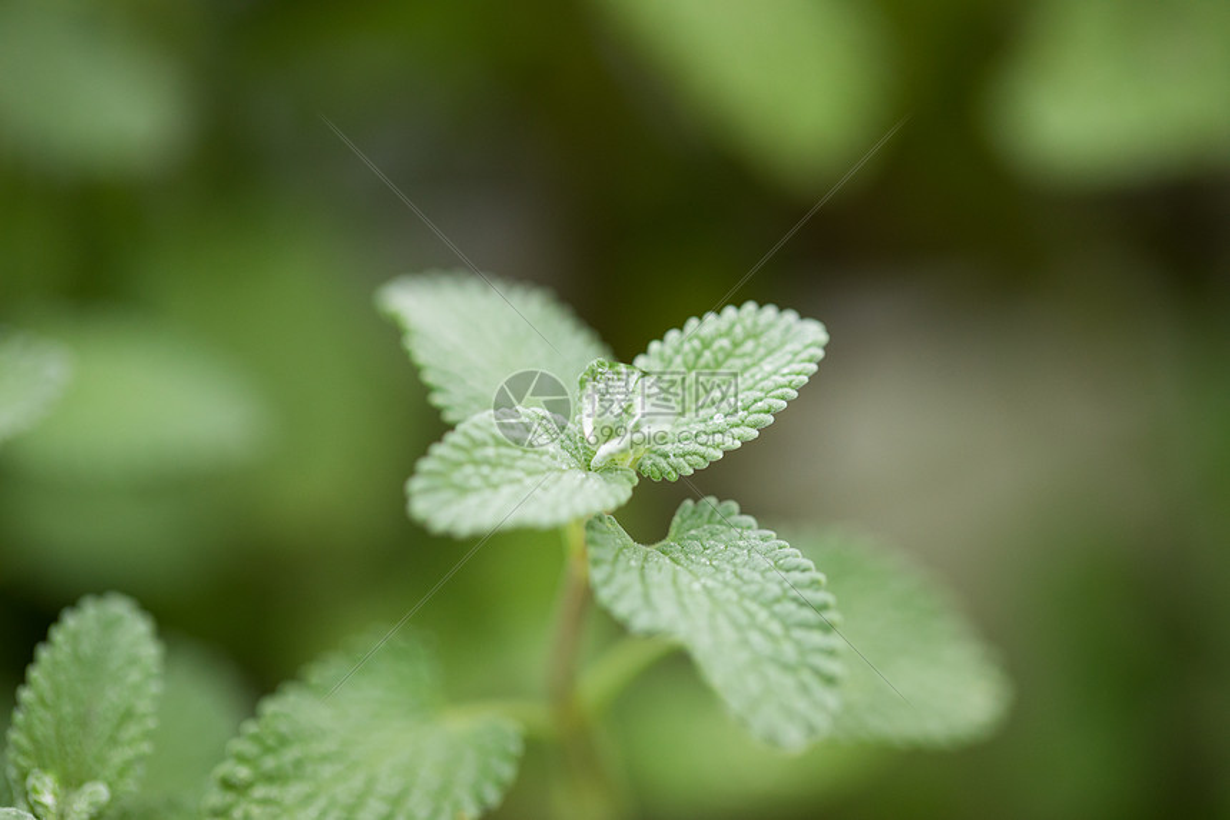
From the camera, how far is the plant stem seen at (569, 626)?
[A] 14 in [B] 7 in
B
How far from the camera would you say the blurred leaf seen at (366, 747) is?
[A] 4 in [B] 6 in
B
